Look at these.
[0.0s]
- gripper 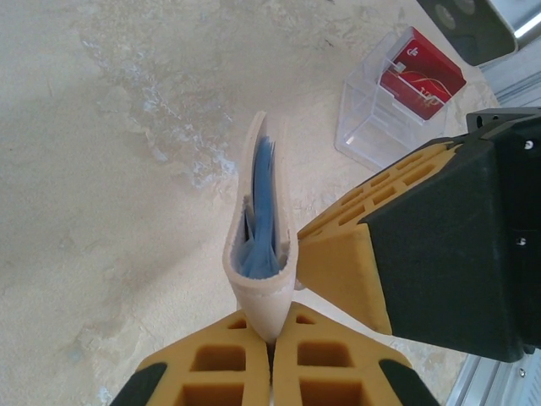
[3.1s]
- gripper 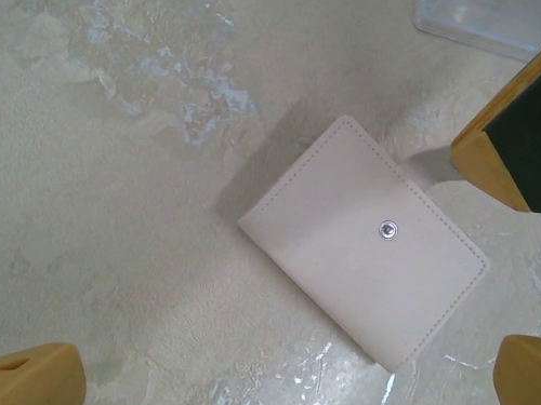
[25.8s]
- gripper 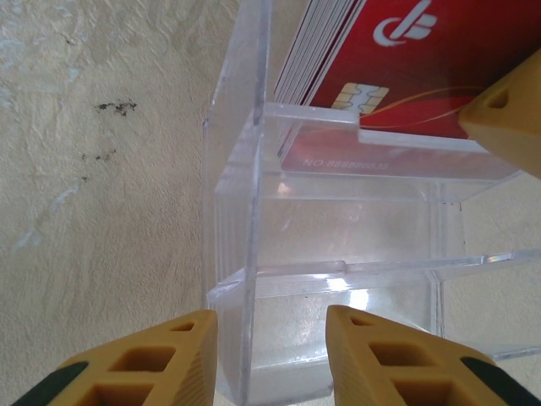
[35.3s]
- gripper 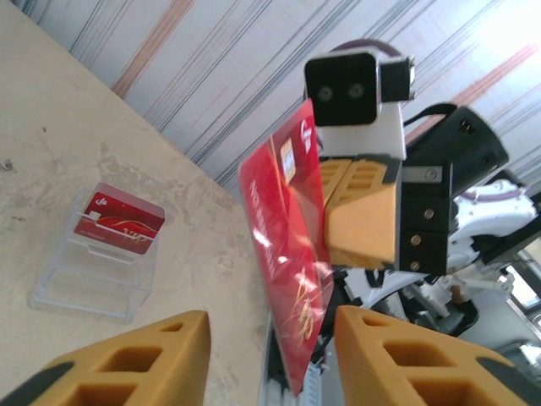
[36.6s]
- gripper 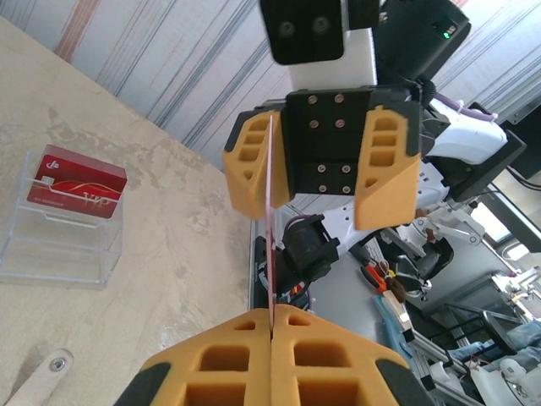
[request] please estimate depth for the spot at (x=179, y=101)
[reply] Seen from the camera, the spot at (x=179, y=101) lies at a depth of 71.1 centimetres.
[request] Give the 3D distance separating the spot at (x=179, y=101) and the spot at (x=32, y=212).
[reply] The spot at (x=179, y=101) and the spot at (x=32, y=212) sit about 41.9 centimetres from each other.
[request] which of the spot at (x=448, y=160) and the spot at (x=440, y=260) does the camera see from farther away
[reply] Comparing how far the spot at (x=448, y=160) and the spot at (x=440, y=260) are from the camera, the farther is the spot at (x=440, y=260).
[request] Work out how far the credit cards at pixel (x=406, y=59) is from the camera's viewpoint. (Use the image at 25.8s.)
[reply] From where the picture was taken, the credit cards at pixel (x=406, y=59) are about 6.5 centimetres away.
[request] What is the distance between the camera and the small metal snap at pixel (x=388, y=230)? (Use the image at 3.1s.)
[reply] The distance from the camera to the small metal snap at pixel (x=388, y=230) is 19.5 centimetres.
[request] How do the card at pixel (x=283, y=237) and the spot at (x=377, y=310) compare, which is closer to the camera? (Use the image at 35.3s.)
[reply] Between the card at pixel (x=283, y=237) and the spot at (x=377, y=310), the one that comes first in depth is the card at pixel (x=283, y=237).
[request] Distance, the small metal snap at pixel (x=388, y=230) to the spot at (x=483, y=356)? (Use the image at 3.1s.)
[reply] A string stretched from the small metal snap at pixel (x=388, y=230) to the spot at (x=483, y=356) would measure 10.4 centimetres.
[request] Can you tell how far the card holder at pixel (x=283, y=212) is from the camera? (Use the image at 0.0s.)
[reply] In camera coordinates, the card holder at pixel (x=283, y=212) has a depth of 8.0 centimetres.
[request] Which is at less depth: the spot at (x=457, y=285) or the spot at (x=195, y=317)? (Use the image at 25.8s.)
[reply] Of the spot at (x=195, y=317) and the spot at (x=457, y=285), the one nearer the lens is the spot at (x=195, y=317).
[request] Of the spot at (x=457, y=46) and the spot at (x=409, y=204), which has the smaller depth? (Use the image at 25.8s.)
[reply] Weighing the spot at (x=457, y=46) against the spot at (x=409, y=204) for camera distance, the nearer is the spot at (x=457, y=46).
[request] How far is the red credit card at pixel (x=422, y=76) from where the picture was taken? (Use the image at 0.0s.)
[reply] The camera is separated from the red credit card at pixel (x=422, y=76) by 34.0 centimetres.
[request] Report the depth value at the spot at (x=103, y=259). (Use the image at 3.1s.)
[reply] The photo places the spot at (x=103, y=259) at a depth of 18.6 centimetres.
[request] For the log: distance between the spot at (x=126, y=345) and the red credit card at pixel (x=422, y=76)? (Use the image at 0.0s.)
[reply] The vector from the spot at (x=126, y=345) to the red credit card at pixel (x=422, y=76) has a length of 35.8 centimetres.
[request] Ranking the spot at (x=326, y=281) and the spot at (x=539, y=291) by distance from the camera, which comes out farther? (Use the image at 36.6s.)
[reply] Between the spot at (x=326, y=281) and the spot at (x=539, y=291), the one lying at greater depth is the spot at (x=539, y=291).
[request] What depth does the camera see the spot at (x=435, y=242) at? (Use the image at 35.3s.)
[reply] The spot at (x=435, y=242) is at a depth of 18.2 centimetres.
